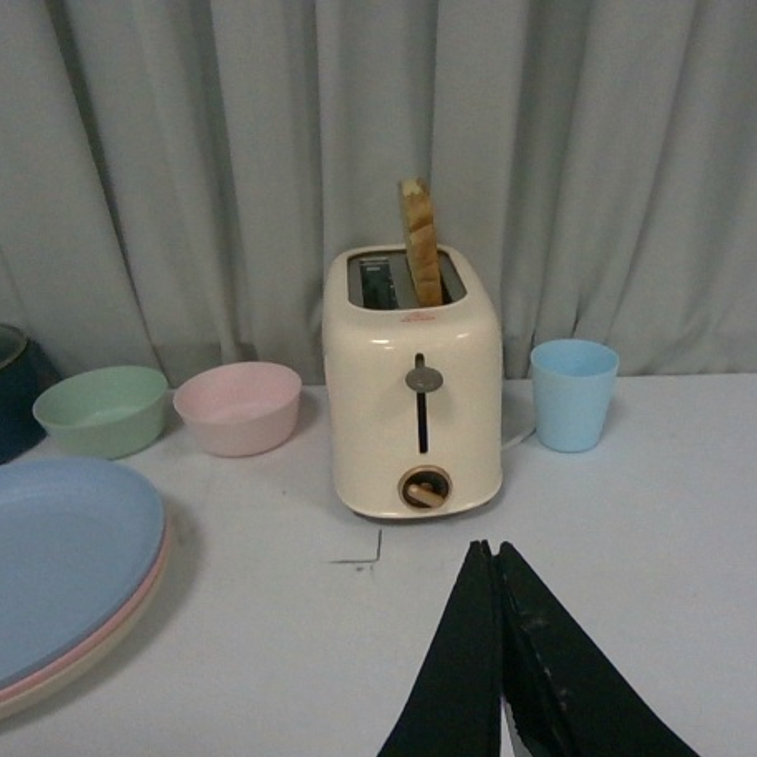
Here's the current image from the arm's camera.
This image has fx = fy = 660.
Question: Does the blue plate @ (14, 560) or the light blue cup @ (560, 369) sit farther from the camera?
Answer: The light blue cup.

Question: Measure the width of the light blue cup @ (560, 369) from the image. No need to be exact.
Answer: 3 inches.

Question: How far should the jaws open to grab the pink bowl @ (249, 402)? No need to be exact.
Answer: 4 inches.

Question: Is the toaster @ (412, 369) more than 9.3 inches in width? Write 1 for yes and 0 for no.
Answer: 0

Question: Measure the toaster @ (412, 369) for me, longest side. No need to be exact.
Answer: 8 inches.

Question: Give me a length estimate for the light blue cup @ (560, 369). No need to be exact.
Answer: 4 inches.

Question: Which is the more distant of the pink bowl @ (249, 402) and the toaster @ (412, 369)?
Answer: The pink bowl.

